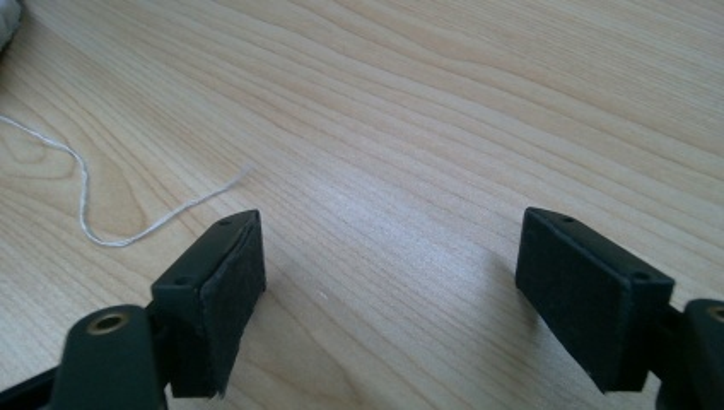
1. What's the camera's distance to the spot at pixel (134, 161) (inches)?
I'd estimate 5.0 inches.
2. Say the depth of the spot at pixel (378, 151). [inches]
Close to 5.1 inches.
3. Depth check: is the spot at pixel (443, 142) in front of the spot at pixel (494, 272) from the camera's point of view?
no
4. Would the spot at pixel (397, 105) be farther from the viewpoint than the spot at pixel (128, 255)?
yes
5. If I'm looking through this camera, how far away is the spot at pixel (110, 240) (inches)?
4.4 inches or so.
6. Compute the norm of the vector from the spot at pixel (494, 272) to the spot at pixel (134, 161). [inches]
About 4.8 inches, straight-line.
